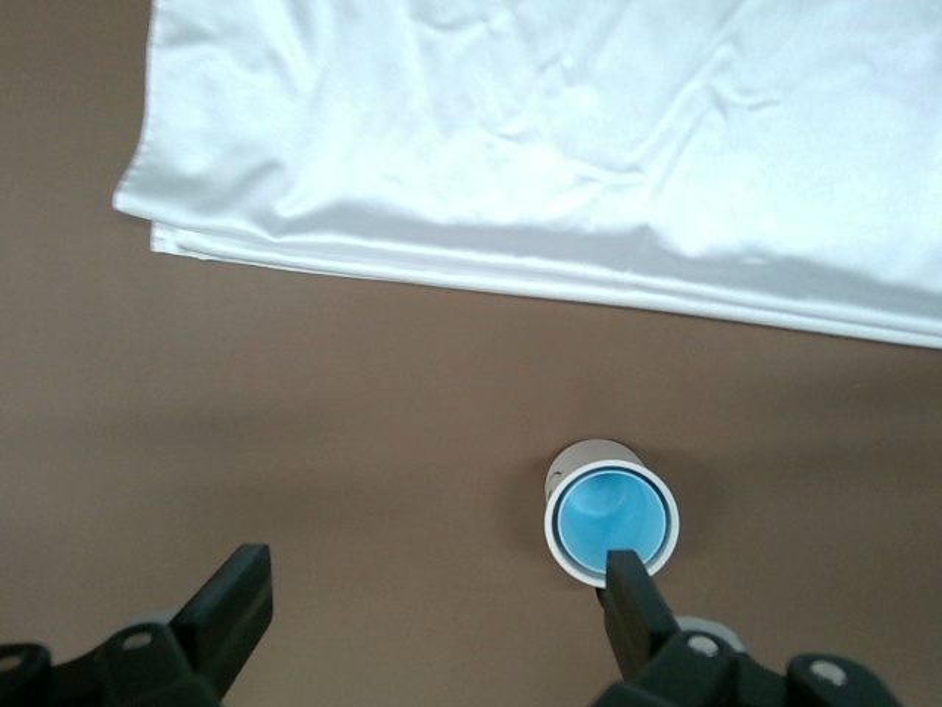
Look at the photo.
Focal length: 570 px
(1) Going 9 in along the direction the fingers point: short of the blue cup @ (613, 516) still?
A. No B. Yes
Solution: B.
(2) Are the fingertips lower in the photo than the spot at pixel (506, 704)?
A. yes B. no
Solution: B.
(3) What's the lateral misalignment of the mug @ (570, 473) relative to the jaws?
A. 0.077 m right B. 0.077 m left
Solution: A.
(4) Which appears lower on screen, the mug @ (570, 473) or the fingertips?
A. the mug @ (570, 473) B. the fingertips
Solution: B.
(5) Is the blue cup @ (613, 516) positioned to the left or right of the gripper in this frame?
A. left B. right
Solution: B.
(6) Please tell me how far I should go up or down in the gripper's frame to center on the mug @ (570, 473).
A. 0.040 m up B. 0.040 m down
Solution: B.
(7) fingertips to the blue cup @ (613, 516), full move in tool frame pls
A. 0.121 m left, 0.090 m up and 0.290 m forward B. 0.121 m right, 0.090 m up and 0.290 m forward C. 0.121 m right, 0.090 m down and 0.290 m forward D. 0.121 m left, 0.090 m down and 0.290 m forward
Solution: C.
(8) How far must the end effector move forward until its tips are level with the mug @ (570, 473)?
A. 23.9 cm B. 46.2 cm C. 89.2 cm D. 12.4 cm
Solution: A.
